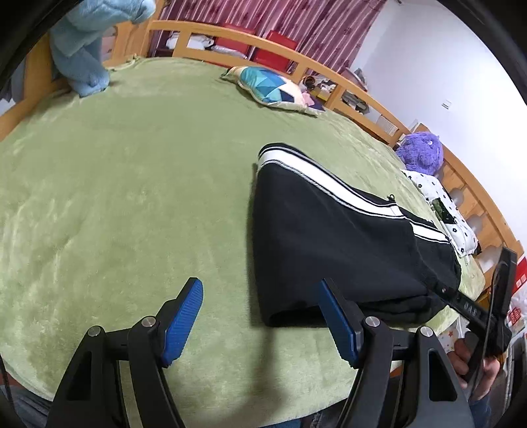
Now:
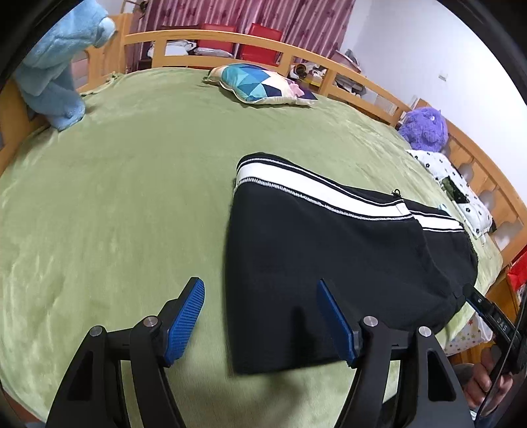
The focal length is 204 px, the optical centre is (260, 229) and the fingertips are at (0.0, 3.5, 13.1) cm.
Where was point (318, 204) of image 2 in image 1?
[327, 193]
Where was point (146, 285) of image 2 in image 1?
[176, 236]
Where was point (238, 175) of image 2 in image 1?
[261, 159]
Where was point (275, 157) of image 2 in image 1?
[294, 149]
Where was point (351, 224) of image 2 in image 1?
[353, 216]
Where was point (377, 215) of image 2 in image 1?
[374, 212]
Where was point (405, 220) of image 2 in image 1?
[398, 219]
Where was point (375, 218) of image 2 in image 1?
[373, 214]
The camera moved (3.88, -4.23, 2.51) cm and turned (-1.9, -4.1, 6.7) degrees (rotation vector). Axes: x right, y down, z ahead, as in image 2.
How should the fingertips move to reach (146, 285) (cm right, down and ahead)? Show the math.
Same point in image 1: (176, 236)
Lens distortion: too large to triangulate
Estimated depth ≈ 15.9 cm
Right of the camera ≈ -10.3 cm
Down from the camera ≈ 5.1 cm
From the fingertips = (right, down, depth) − fingertips = (-10.3, 5.1, 15.9) − (0.0, 3.5, 13.1) = (-10.3, 1.6, 2.8) cm
Between the fingers? no
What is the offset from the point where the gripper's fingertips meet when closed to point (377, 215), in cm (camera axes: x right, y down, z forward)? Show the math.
Same point in image 1: (374, 212)
Lens distortion: too large to triangulate
Estimated depth ≈ 27.1 cm
Right of the camera ≈ 17.8 cm
Down from the camera ≈ -2.1 cm
From the fingertips = (right, down, depth) − fingertips = (17.8, -2.1, 27.1) − (0.0, 3.5, 13.1) = (17.8, -5.6, 14.0) cm
Between the fingers? no
